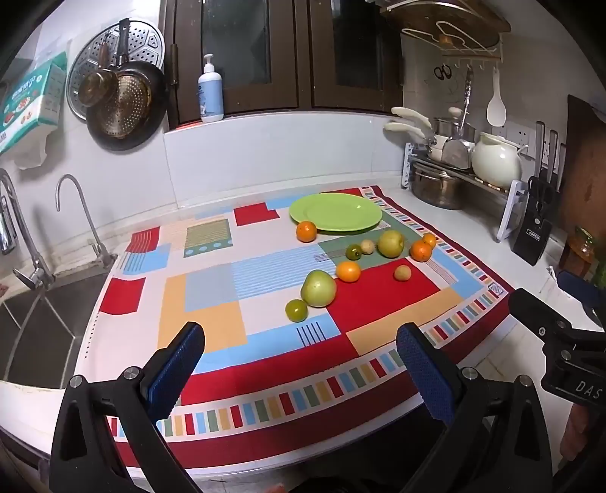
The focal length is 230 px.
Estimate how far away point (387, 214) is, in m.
0.562
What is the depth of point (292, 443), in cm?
16.8
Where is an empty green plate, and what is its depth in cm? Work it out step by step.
Location: (335, 211)
Endpoints: (289, 213), (381, 213)
Span in the image = 381 - 289 = 92 px
Real span ≈ 22.0 cm
Distance = focal length * real span / span in the image = 230 * 22.0 / 92 = 55.0 cm
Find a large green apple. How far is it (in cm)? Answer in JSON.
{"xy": [318, 288], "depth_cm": 29.4}
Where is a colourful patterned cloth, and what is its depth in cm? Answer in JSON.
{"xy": [212, 296], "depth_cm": 34.0}
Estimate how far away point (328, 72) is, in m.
0.529
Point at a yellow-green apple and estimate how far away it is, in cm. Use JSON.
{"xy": [391, 243], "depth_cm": 38.2}
